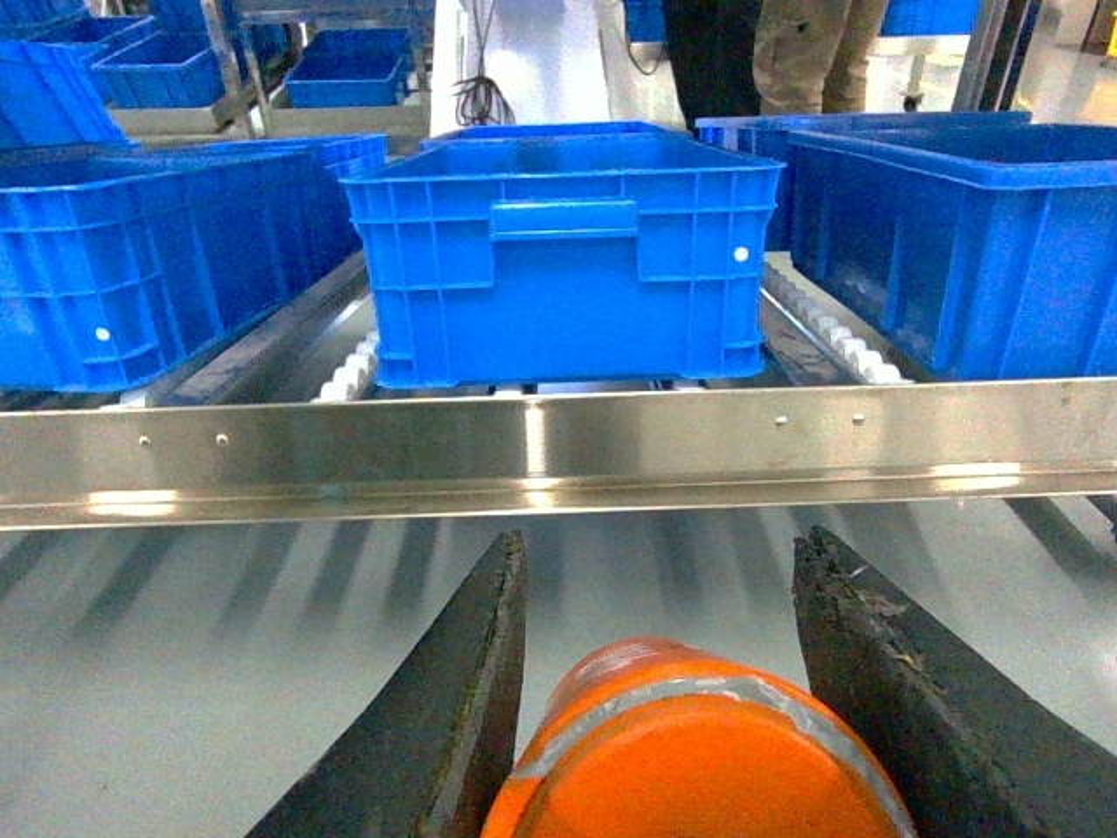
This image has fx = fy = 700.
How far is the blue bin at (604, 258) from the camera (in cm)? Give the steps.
Actual size: about 28.9 cm
Edges: (371, 266), (762, 254)
Size in pixels = sqrt((762 - 371)^2 + (266 - 254)^2) = 391 px
Depth = focal length * actual size / size in pixels = 700 * 28.9 / 391 = 51.7 cm
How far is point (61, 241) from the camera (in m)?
0.519
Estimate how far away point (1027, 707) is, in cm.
6.4
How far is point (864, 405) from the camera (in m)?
0.507
